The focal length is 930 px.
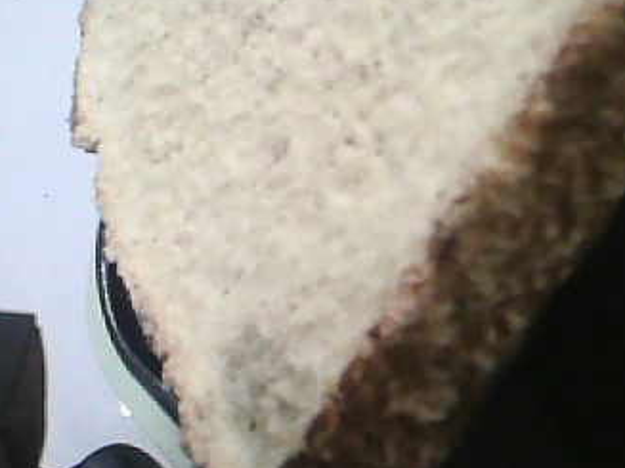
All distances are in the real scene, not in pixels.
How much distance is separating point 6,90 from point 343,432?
1.131ft

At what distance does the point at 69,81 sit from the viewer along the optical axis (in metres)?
0.351

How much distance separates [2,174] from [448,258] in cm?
34.6

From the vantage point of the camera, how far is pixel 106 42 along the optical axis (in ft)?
0.481

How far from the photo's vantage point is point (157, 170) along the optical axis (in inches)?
4.84

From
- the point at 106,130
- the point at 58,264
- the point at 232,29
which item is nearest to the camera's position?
the point at 232,29

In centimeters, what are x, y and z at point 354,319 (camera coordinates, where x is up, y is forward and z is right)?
(-0.8, 8.6, 0.4)

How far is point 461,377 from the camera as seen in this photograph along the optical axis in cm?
8.5

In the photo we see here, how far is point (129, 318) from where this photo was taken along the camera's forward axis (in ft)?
0.704

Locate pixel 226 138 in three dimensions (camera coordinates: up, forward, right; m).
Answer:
(0.012, 0.112, -0.010)

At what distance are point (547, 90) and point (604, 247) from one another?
5.7 centimetres

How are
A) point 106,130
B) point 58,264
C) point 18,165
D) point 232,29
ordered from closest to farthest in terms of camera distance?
point 232,29 < point 106,130 < point 58,264 < point 18,165

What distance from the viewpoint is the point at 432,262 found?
3.19 inches

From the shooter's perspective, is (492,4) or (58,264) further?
(58,264)

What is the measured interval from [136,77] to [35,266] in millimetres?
251

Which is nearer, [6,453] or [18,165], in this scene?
[6,453]

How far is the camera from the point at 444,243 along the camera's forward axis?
0.080 metres

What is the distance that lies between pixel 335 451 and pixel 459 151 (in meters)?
0.029

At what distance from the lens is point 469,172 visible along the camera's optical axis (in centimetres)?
8.0

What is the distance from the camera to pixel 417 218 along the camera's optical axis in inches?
3.27

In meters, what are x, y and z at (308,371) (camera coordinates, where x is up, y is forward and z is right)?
(-0.013, 0.088, 0.000)

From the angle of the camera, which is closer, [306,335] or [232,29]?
[306,335]
